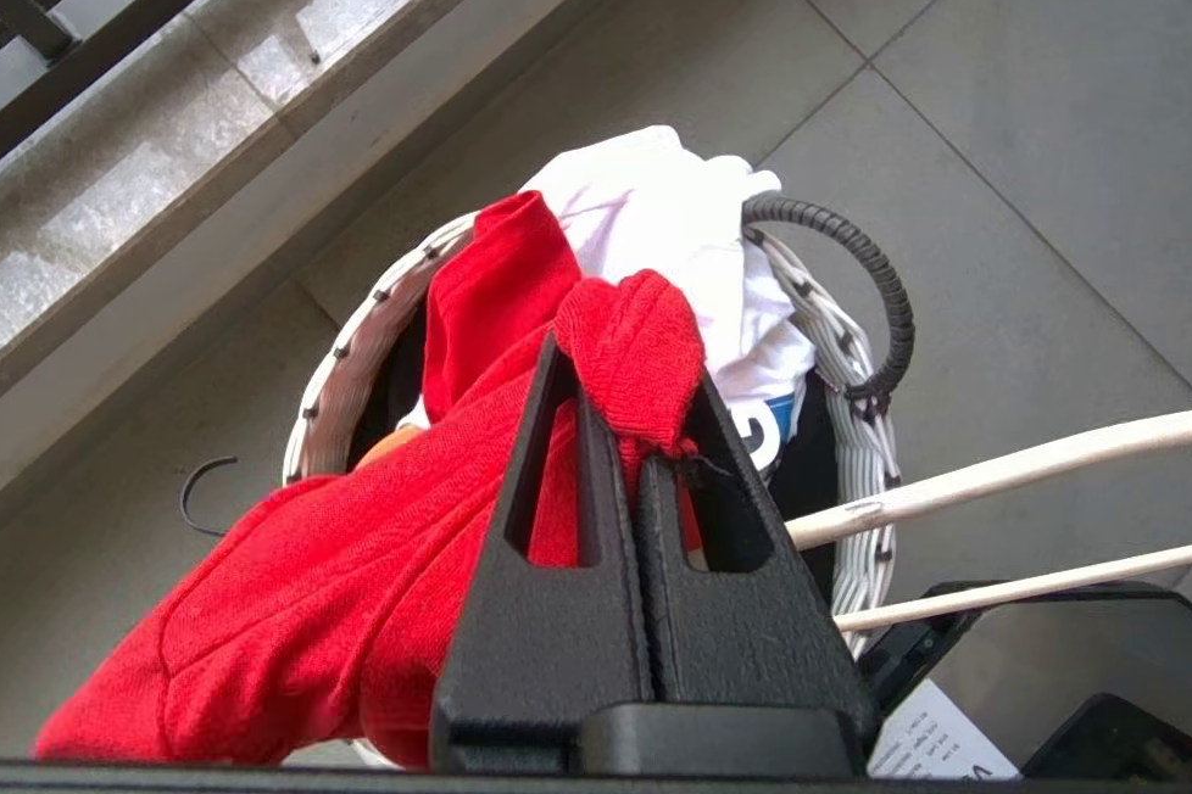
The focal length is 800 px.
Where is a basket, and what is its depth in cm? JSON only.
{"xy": [859, 387], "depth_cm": 45.1}
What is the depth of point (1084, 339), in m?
0.832
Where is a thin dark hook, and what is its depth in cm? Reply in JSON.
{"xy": [226, 460], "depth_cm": 77.7}
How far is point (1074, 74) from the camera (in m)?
0.855
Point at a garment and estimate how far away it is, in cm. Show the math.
Location: (642, 199)
Edge pixels: (605, 141), (808, 370)
Size in pixels = √((808 - 605)² + (370 - 141)²) = 306 px
Actual size ≈ 17.7 cm
Depth = focal length · actual size / size in pixels = 800 · 17.7 / 306 = 46.3 cm
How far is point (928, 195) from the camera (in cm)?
82.9
